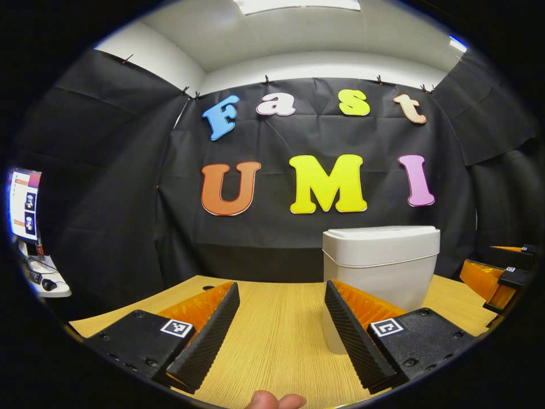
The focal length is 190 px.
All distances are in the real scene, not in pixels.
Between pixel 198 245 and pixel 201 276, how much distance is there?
163 millimetres

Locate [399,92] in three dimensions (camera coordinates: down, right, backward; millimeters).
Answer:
(-847, 801, -737)

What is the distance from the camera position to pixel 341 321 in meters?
0.088

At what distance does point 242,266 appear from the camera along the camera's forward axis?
0.746 metres

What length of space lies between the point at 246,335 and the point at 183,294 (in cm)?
30.5

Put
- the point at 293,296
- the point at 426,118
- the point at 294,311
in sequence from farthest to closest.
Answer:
the point at 426,118 > the point at 293,296 > the point at 294,311

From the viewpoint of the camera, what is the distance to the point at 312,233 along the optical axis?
0.725m

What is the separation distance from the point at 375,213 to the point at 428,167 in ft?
1.367

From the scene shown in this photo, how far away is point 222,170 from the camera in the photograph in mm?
837

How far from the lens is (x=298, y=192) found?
2.517ft

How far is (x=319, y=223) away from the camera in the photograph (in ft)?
2.401

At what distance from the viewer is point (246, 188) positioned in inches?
31.77

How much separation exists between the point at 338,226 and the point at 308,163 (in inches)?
13.50

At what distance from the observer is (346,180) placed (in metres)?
0.741

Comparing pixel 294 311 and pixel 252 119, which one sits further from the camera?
pixel 252 119

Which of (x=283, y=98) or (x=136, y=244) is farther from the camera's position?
(x=283, y=98)

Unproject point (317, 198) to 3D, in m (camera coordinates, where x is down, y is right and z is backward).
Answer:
(-0.029, 0.189, -0.753)

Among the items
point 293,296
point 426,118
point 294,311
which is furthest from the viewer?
point 426,118

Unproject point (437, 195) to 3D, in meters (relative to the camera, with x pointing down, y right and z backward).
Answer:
(-0.058, 0.788, -0.603)

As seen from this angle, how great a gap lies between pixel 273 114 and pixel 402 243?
90.7cm

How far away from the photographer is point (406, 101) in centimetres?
71.5

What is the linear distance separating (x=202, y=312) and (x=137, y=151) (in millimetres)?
906
